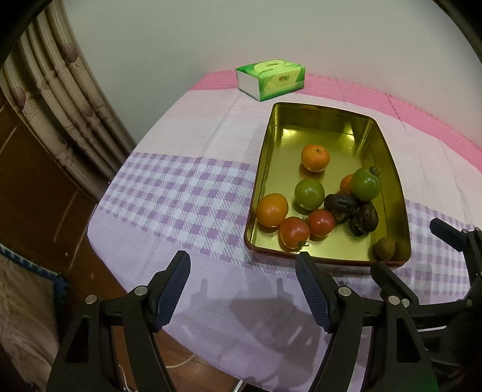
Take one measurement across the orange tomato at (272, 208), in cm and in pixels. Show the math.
True size ≈ 4.0 cm
Edges: (263, 227), (280, 194)
Size in the image = sqrt((280 - 263)^2 + (227 - 194)^2) = 37 px
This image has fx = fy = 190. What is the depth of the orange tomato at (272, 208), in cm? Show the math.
Depth = focal length * true size / size in the image = 190 * 4.0 / 37 = 20.5 cm
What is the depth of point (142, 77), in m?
0.557
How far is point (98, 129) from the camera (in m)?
0.696
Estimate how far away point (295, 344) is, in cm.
14.1
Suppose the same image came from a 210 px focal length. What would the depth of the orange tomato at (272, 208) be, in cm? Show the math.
Depth = focal length * true size / size in the image = 210 * 4.0 / 37 = 22.7 cm
